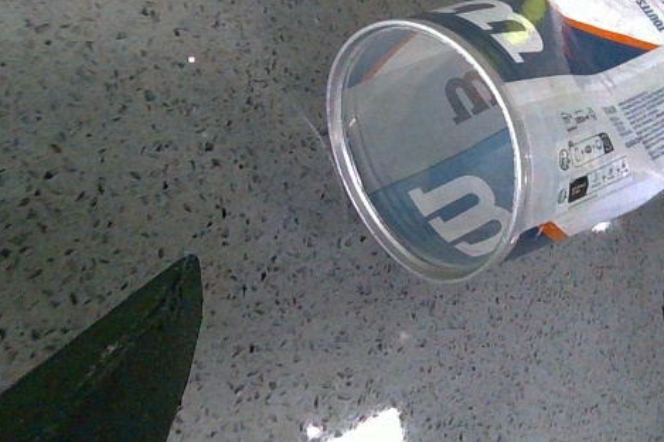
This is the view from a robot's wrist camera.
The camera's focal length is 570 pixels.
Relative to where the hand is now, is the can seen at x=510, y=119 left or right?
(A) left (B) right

B

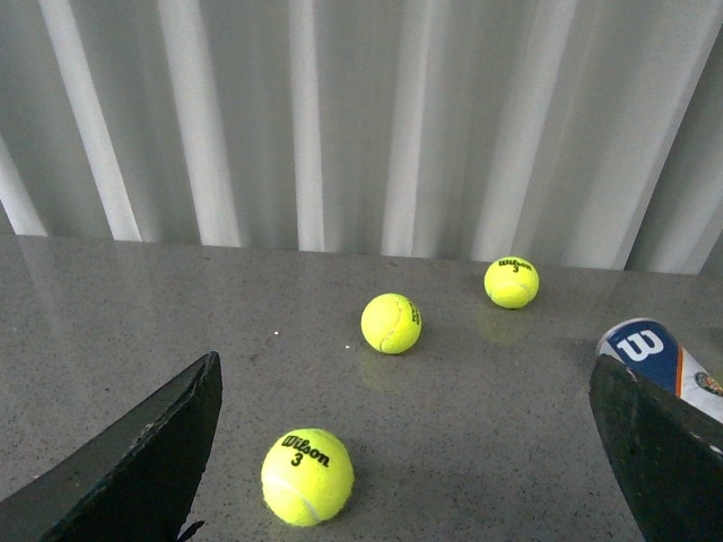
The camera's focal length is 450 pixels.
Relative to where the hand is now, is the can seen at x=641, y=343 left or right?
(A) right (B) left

A

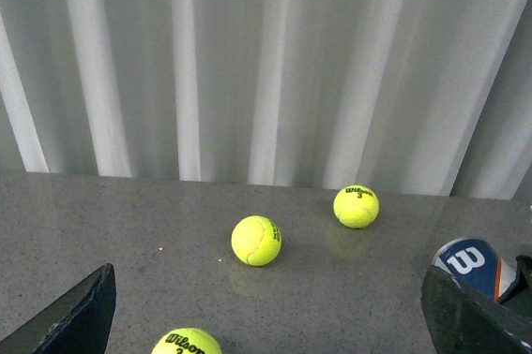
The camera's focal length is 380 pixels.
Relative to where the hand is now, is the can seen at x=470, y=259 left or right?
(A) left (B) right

B

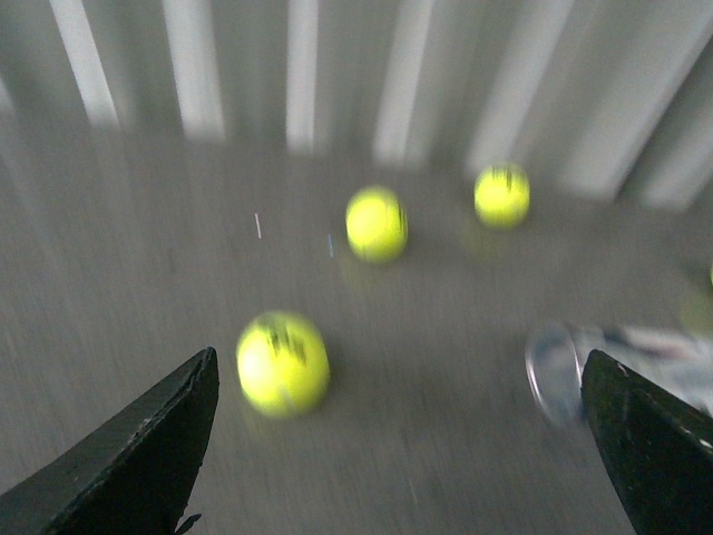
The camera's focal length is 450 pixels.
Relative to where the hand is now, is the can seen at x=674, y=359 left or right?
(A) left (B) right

B

